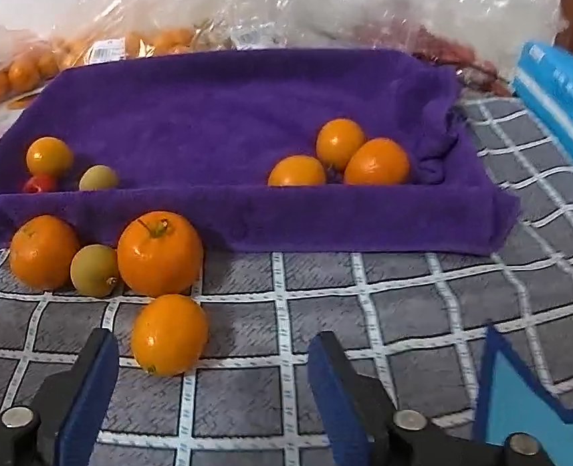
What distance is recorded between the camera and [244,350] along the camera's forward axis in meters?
0.179

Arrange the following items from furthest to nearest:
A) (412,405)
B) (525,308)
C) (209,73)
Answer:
(209,73), (525,308), (412,405)

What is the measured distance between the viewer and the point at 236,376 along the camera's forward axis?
16.9 cm

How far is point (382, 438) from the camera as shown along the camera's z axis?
73 mm

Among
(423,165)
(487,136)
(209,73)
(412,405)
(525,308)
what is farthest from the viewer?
(209,73)

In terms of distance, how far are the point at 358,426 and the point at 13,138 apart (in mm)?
303

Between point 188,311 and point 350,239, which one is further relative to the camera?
point 350,239

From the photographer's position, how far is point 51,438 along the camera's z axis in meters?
0.062

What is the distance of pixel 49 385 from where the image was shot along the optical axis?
3.01 inches

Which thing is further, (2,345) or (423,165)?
(423,165)

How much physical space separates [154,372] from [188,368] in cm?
1.5

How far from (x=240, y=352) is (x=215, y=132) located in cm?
18.1

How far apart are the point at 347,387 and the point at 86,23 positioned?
468 mm

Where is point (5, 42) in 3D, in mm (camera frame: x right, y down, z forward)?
(-301, -217, 342)

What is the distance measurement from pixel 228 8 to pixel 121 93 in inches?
5.52

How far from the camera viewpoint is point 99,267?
0.188 m

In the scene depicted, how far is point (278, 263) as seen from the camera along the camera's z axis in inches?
8.47

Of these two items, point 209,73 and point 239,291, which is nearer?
point 239,291

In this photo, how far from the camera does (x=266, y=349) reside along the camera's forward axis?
7.08 inches

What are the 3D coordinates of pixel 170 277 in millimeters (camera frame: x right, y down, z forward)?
(-53, 20, 184)

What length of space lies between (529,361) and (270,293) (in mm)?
137

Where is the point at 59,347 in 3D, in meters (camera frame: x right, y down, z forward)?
(-0.107, 0.056, 0.171)

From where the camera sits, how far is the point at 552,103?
29.5 centimetres
